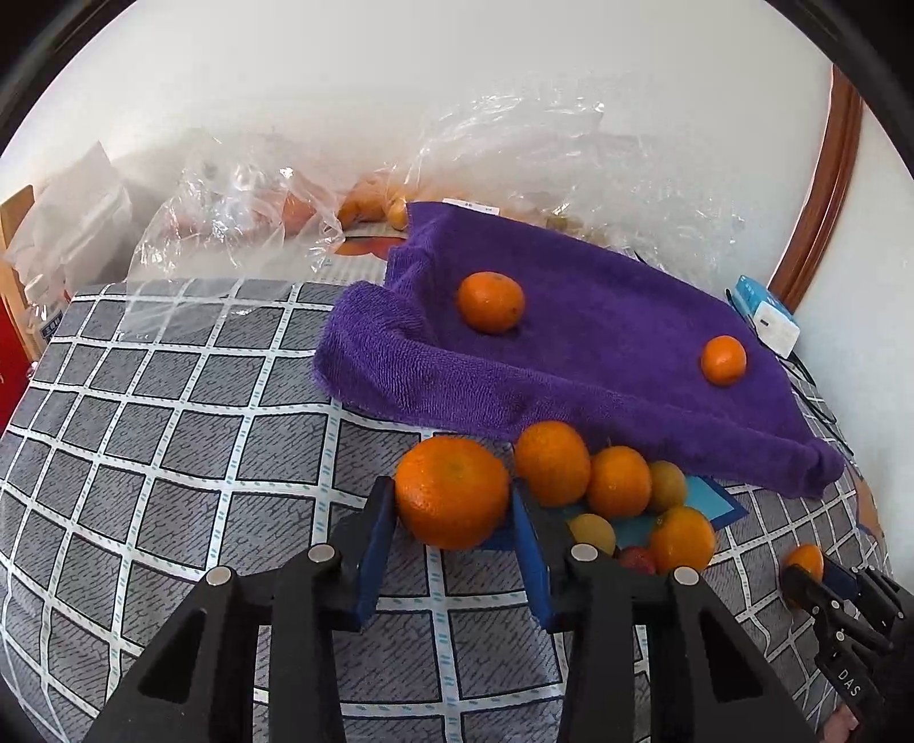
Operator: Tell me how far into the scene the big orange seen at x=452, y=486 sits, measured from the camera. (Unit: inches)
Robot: Approximately 4 in.
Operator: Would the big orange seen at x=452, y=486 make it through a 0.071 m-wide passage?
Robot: yep
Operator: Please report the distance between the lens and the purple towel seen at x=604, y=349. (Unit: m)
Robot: Maybe 0.22 m.
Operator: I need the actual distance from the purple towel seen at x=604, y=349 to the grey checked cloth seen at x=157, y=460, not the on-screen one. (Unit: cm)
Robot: Somewhere around 27 cm.
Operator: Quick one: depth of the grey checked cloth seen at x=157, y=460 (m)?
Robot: It's about 0.11 m away.
